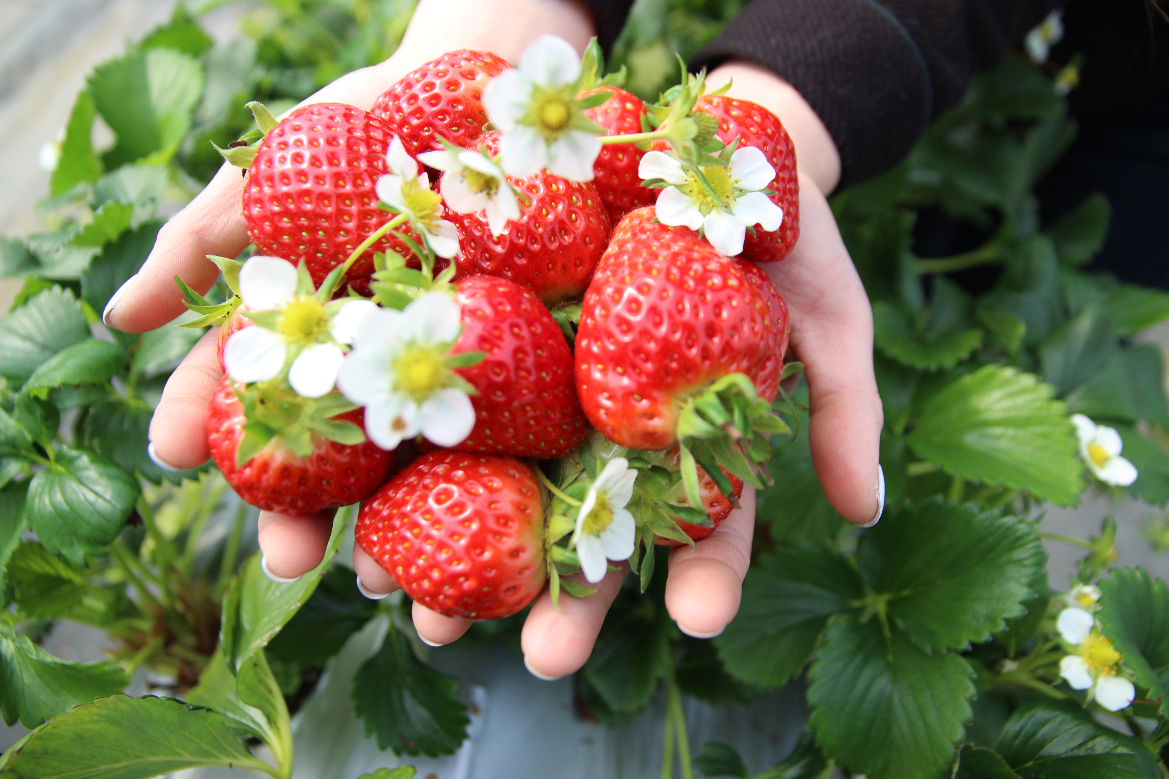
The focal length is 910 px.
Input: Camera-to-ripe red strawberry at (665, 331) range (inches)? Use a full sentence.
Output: The ripe red strawberry at (665, 331) lies at roughly 6.9 inches from the camera.
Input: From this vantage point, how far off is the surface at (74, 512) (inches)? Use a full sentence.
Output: The image puts the surface at (74, 512) at a depth of 8.9 inches.
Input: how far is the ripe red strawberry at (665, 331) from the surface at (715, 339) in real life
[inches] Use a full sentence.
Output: Measured point to point, the surface at (715, 339) and the ripe red strawberry at (665, 331) are 0.4 inches apart.
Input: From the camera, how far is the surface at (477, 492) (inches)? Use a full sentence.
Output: From the look of it, the surface at (477, 492) is 7.4 inches from the camera.
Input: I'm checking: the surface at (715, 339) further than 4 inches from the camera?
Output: Yes
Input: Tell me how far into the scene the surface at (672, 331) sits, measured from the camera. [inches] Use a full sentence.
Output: The distance between the lens and the surface at (672, 331) is 6.9 inches.
